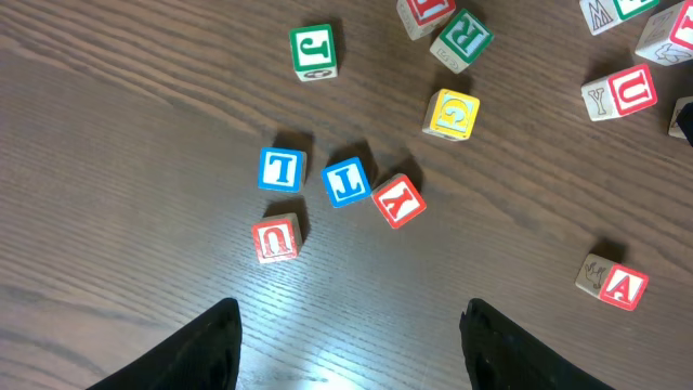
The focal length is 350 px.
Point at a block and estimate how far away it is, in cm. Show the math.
Location: (314, 53)
Opposite edges: (292, 56), (335, 50)
Span in the image = √((335 - 292)² + (56 - 50)²) = 43 px
Physical span ≈ 3.1 cm
Distance from the camera = focal length · physical span / span in the image = 350 · 3.1 / 43 = 25.2 cm
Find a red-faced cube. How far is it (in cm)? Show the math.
Location: (401, 204)
Opposite edges: (385, 182), (411, 218)
Span in the image = √((411 - 385)² + (218 - 182)²) = 44 px
Physical span ≈ 3.3 cm
Distance from the camera = focal length · physical span / span in the image = 350 · 3.3 / 44 = 26.2 cm
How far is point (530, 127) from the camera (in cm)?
28.2
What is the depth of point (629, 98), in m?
0.25
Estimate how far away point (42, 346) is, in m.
0.30
